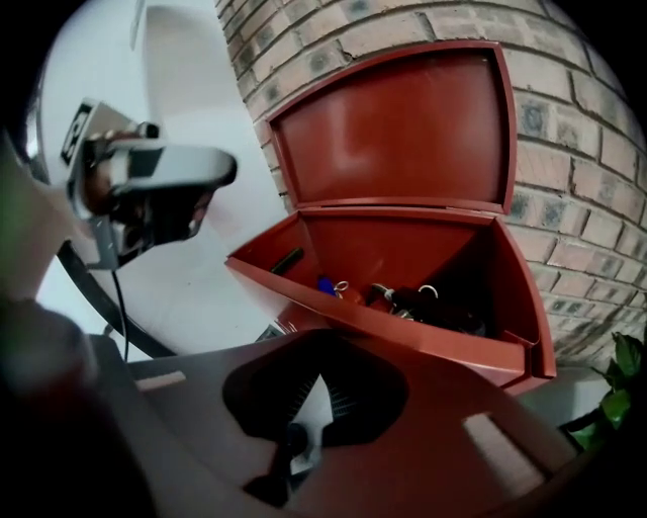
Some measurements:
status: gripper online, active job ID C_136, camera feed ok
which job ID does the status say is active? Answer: The active job ID is C_136.
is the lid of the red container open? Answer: Yes, it's open.
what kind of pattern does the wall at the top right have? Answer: It has a brick pattern with pale blocks and darker mortar lines.
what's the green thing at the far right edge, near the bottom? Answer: Leaves of a plant.
Compute the depth difference, the spot at pixel (274,123) minus the spot at pixel (270,282). Give it in mm. Tell me briefly. Answer: That's about 84 mm.
